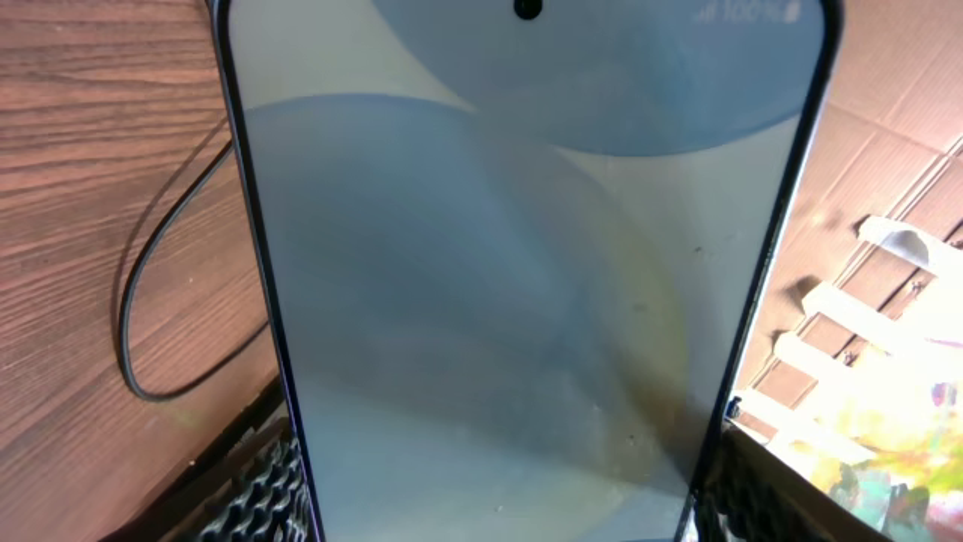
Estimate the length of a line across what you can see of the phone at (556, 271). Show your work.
True span ~ 7.4 cm
Edge pixels: (262, 271), (765, 271)
Apparent span = 765 - 262 = 503 px
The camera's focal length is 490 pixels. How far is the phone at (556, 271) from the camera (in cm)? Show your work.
Distance = focal length * true span / apparent span = 490 * 7.4 / 503 = 7.2 cm
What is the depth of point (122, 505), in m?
0.361
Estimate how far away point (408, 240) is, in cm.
7.2
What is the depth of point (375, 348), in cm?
8.0
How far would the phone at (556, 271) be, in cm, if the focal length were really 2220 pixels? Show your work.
Distance = focal length * true span / apparent span = 2220 * 7.4 / 503 = 32.7 cm
